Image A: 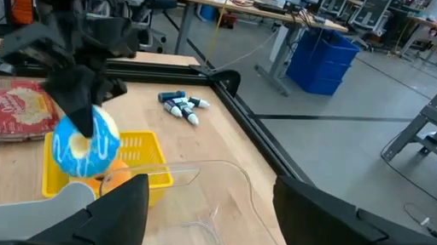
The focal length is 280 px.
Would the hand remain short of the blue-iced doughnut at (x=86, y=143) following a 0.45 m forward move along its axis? No.
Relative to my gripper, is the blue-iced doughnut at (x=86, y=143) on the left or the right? Left.
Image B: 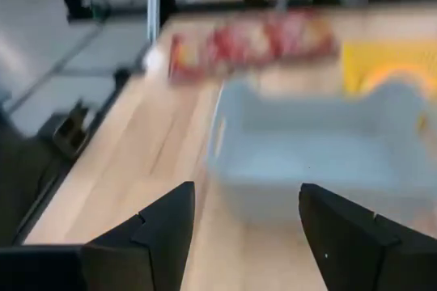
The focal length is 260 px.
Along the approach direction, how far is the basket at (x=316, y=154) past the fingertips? 0.186 m.
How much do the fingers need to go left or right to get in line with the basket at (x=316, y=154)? 0.101 m right.
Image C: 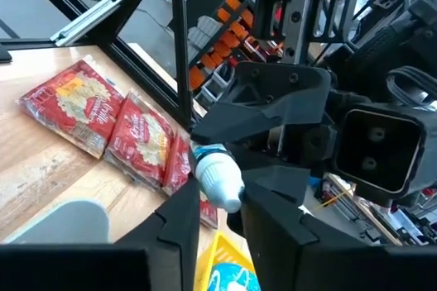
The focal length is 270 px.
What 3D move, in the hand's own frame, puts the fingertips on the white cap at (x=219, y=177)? 0.001 m left / 0.011 m up / 0.011 m back.
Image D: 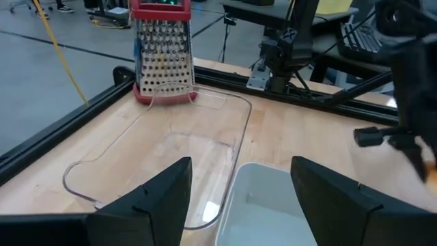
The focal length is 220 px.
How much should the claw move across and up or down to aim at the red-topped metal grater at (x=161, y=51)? 0.133 m left / 0.044 m up.
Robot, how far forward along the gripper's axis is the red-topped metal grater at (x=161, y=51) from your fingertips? 0.388 m.
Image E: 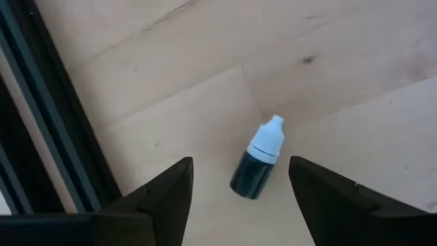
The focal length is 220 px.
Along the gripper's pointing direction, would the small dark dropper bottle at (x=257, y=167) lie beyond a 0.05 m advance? No.
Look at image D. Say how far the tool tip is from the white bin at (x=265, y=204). 0.250 m.
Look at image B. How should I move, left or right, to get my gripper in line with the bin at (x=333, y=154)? Right.
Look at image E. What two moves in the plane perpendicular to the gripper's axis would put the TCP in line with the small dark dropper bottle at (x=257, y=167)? 0.013 m right / 0.016 m down.
